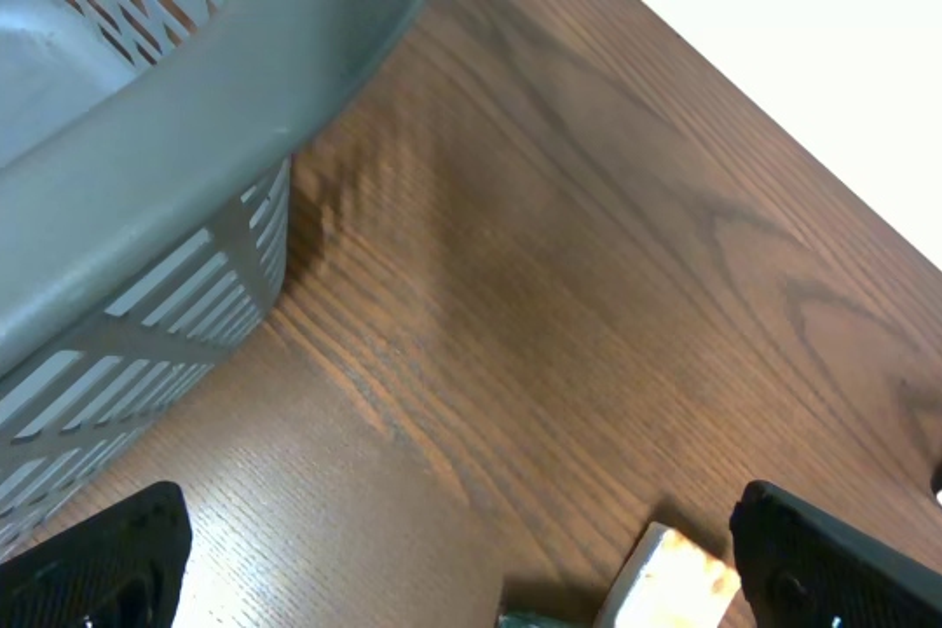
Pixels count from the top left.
<question>left or right for the grey basket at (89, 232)</question>
<answer>Left</answer>
<question>Estimate the camera's range to the grey basket.</question>
<answer>About 7.8 centimeters</answer>
